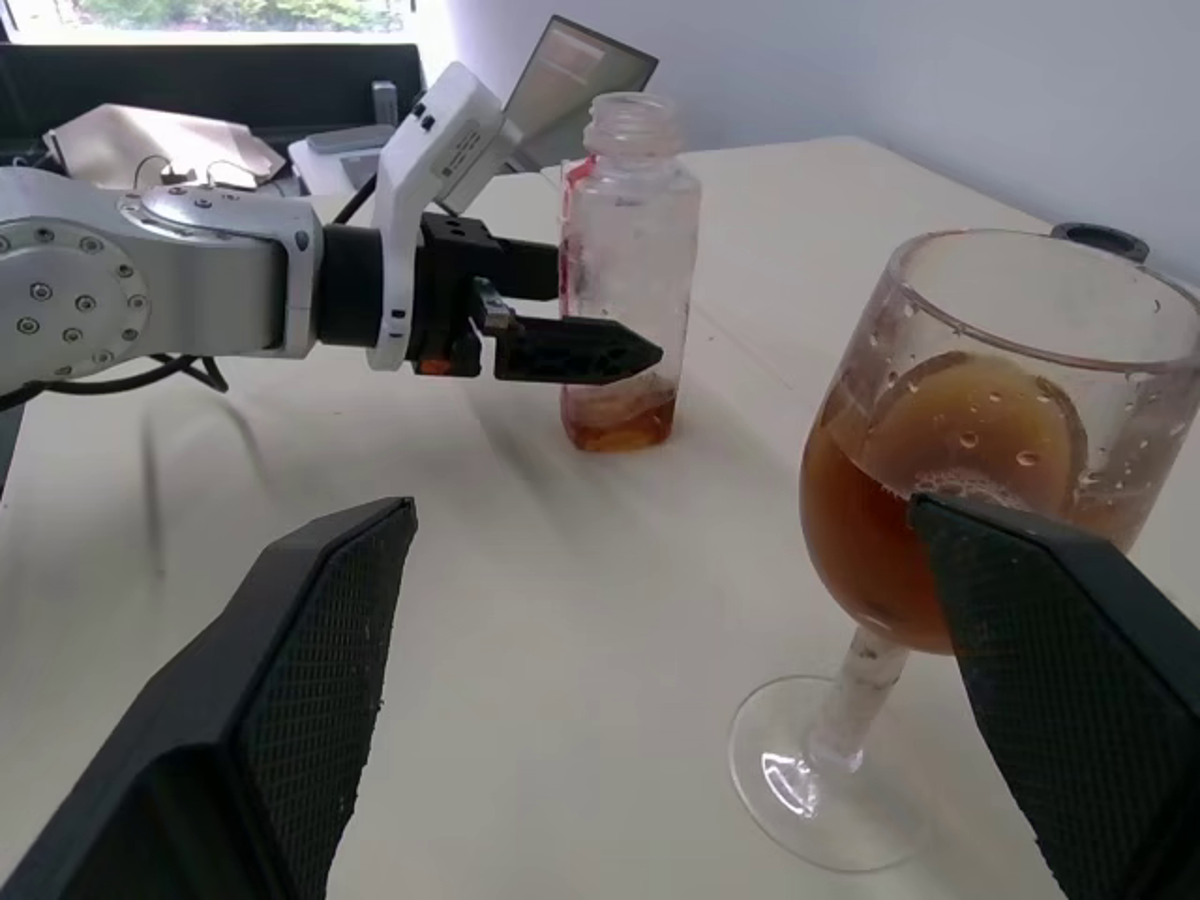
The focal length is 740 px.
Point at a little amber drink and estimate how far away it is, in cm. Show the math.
Position in the image: (615, 415)
Endpoints: (566, 428), (674, 406)
Apparent size = √((674 - 566)² + (428 - 406)²) = 110 px
Actual size ≈ 5.5 cm
Distance from the camera = focal length × actual size / apparent size = 740 × 5.5 / 110 = 37.0 cm
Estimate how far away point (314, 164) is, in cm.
110.4
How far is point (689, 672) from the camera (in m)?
0.265
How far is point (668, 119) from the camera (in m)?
0.295
